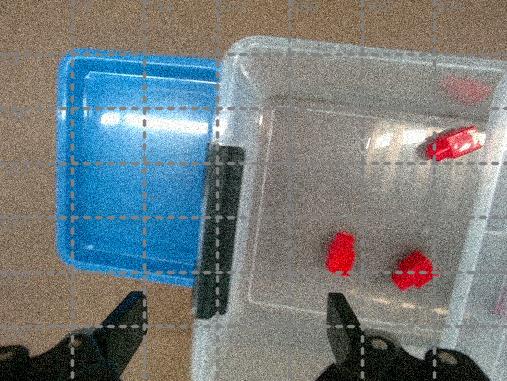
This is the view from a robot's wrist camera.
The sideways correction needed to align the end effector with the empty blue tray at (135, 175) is eighteen centimetres to the left.
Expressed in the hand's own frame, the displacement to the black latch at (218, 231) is three centimetres to the left, one centimetre up and fourteen centimetres forward.
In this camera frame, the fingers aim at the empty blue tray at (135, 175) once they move up.
